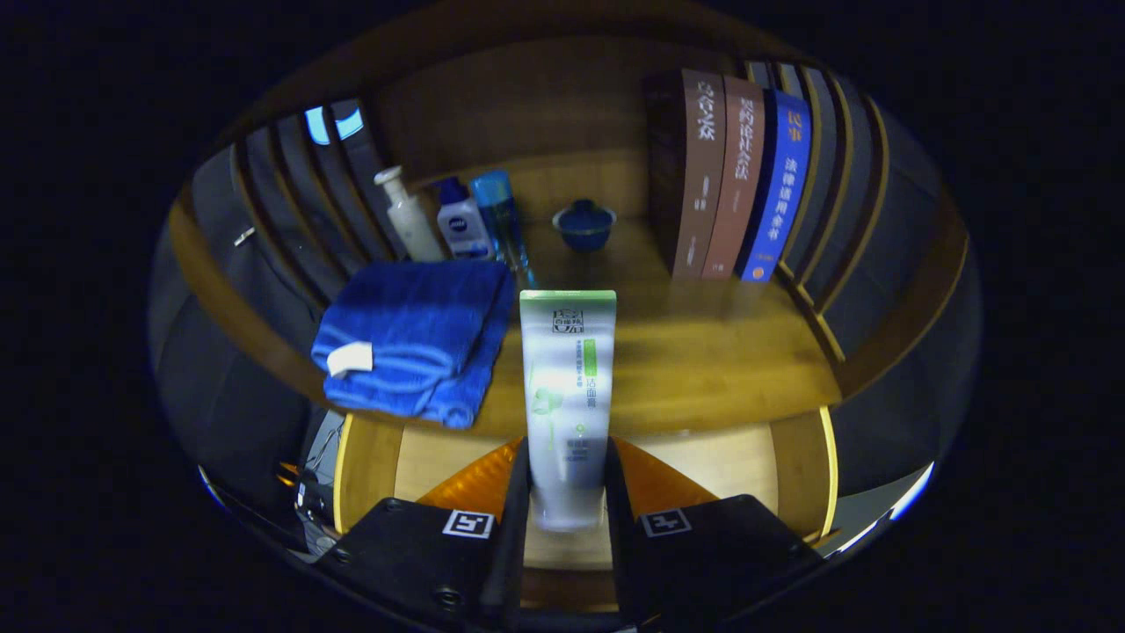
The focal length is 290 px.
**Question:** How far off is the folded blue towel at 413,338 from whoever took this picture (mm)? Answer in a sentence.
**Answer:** The camera is separated from the folded blue towel at 413,338 by 182 mm.

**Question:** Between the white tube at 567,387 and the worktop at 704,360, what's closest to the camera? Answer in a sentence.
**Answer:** For the white tube at 567,387 versus the worktop at 704,360, closer to the camera is the white tube.

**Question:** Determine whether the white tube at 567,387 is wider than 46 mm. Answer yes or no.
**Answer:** no

